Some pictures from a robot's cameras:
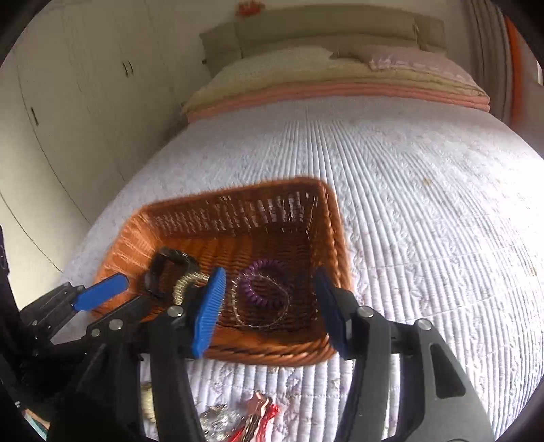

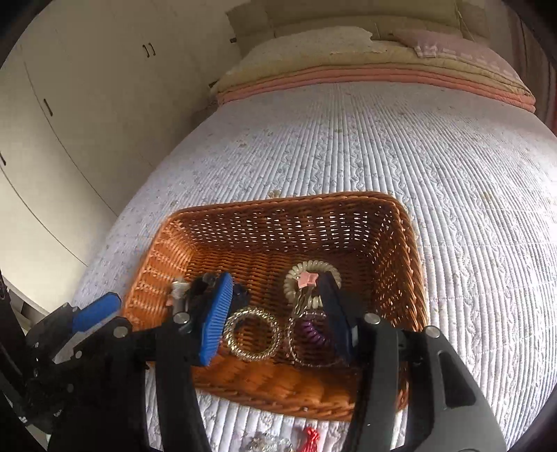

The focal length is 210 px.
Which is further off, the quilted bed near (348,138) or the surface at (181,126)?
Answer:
the surface at (181,126)
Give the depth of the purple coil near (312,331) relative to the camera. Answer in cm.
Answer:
16.3 centimetres
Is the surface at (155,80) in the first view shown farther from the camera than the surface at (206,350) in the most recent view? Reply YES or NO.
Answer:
YES
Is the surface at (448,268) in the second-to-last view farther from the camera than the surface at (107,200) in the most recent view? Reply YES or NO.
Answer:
NO
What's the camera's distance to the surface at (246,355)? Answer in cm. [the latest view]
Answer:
16.4 centimetres
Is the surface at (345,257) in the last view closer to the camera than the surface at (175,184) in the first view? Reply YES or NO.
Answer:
YES
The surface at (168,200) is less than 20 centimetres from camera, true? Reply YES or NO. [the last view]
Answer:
NO
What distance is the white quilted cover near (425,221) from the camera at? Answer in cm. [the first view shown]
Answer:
22.5 centimetres
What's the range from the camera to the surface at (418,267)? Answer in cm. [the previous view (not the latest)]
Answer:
18.5 centimetres
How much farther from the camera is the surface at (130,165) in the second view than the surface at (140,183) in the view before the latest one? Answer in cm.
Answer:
52.2 centimetres
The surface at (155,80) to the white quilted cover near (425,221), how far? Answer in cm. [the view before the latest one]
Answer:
200.8 centimetres
